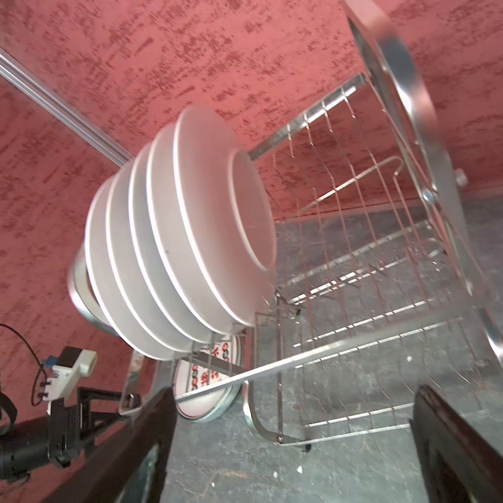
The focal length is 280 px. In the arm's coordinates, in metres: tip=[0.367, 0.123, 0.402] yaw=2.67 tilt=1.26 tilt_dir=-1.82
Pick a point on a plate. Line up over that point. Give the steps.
Plate: pixel (120, 317)
Where the gripper would land: (474, 486)
Error right in the image ≈ -0.150 m
Error up in the image ≈ 0.075 m
Image right, in the arm's axes = (cos(yaw), sin(yaw)) = (cos(2.67), sin(2.67)) = (-0.891, 0.454)
Image up, in the arm's axes = (-sin(yaw), cos(yaw)) = (-0.454, -0.891)
Move = error right · image right + error up · image up = -0.150 · (-0.891, 0.454) + 0.075 · (-0.454, -0.891) = (0.100, -0.135) m
New position = tip + move = (0.367, 0.123) + (0.100, -0.135) = (0.467, -0.012) m
Distance to move = √(0.100² + (-0.135)²) = 0.168 m
Lined up already (within 0.02 m)? 0.168 ≥ 0.02, so no
